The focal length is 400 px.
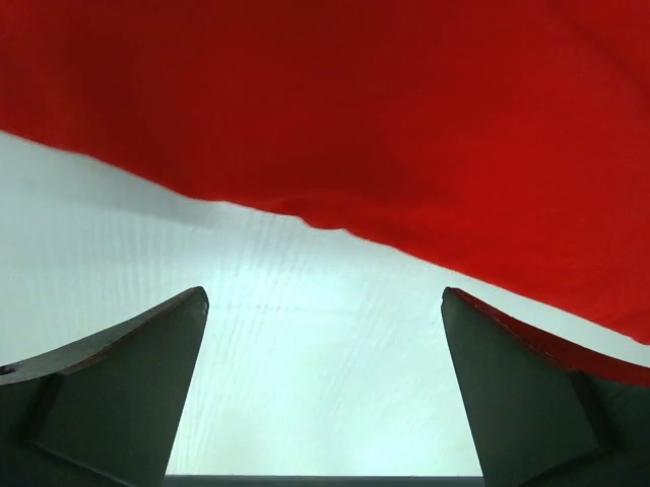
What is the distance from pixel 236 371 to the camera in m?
0.226

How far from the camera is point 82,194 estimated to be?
0.153 m

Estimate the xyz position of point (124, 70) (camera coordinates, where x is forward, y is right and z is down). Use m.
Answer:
(0.126, -0.065, -0.057)

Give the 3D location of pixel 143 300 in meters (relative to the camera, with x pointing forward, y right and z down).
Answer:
(0.187, -0.087, 0.024)

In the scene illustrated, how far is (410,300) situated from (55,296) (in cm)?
17.1

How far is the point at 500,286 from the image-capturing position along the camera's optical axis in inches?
8.24

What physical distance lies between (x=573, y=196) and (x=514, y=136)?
4.8 centimetres

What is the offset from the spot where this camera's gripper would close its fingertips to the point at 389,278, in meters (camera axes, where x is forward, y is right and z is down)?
(0.049, 0.032, -0.003)

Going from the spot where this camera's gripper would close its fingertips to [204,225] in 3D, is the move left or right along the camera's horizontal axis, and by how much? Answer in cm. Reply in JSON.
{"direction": "left", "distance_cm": 5.0}

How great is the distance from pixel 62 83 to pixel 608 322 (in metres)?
0.296

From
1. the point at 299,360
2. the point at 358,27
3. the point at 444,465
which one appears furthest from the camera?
the point at 444,465

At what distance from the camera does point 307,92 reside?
0.453ft

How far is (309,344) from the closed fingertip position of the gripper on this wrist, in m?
0.079

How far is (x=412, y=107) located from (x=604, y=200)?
11.0 cm

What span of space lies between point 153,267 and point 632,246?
238 mm

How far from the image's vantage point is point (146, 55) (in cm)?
12.4

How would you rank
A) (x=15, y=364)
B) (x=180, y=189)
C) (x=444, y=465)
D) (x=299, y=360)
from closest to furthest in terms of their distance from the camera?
(x=15, y=364) < (x=180, y=189) < (x=299, y=360) < (x=444, y=465)

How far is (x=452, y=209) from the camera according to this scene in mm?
176

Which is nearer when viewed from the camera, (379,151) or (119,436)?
(119,436)

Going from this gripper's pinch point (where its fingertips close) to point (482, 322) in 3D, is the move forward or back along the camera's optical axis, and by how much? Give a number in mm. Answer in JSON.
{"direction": "back", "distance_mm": 39}

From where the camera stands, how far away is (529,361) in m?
0.085

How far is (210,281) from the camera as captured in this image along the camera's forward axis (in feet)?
0.608

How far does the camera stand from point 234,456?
28.0 centimetres

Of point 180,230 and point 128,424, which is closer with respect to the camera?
point 128,424

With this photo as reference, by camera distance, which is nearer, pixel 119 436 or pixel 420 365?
pixel 119 436

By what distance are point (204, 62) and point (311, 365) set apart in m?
0.168

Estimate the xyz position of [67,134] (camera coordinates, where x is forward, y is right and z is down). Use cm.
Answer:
(13.6, -9.0, -4.0)
